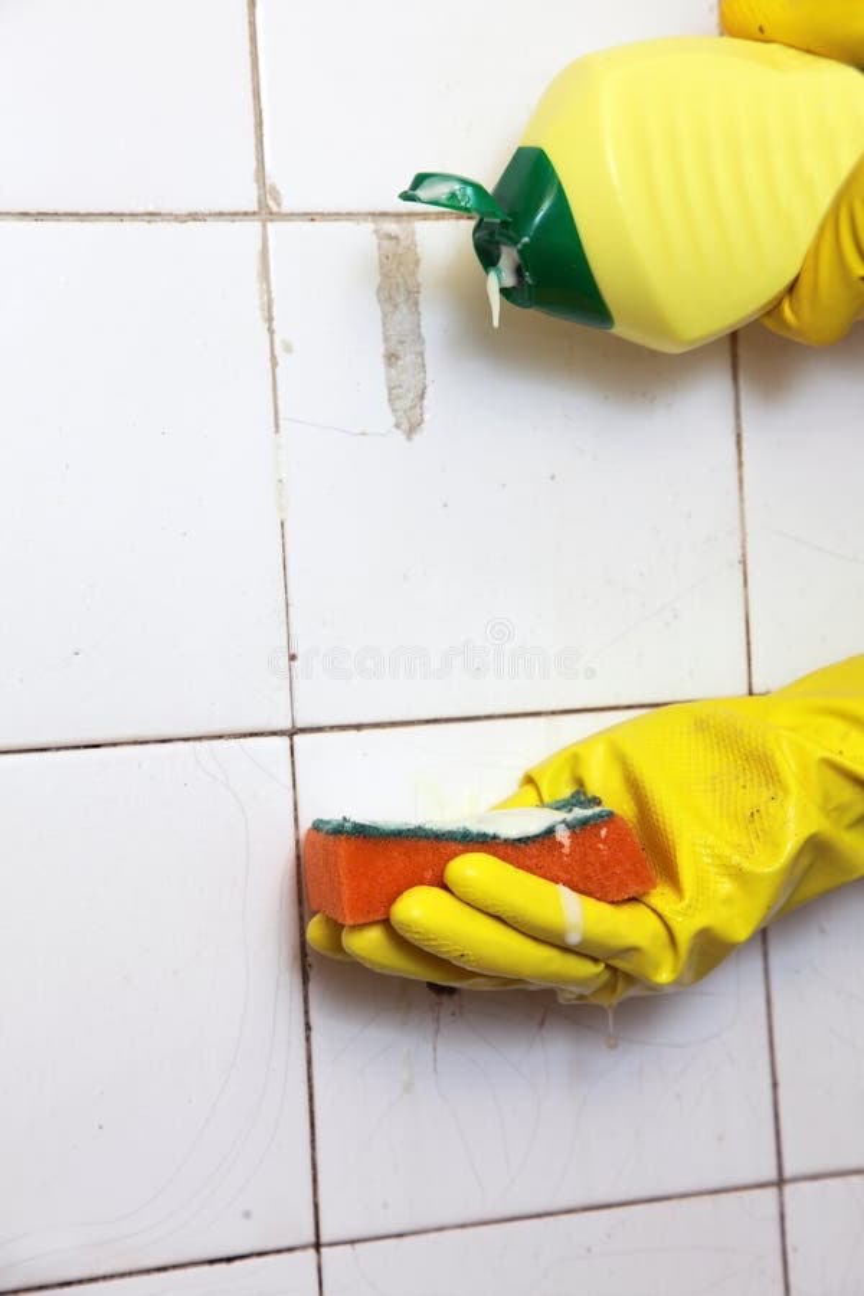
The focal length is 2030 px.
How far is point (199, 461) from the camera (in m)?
0.575
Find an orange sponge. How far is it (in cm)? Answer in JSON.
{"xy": [506, 834], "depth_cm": 53.8}
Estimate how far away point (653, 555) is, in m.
0.601
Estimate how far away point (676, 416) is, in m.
0.603
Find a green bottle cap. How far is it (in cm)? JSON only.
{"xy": [523, 236], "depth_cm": 55.2}
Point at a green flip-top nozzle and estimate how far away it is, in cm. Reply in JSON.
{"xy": [454, 196], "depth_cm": 54.5}
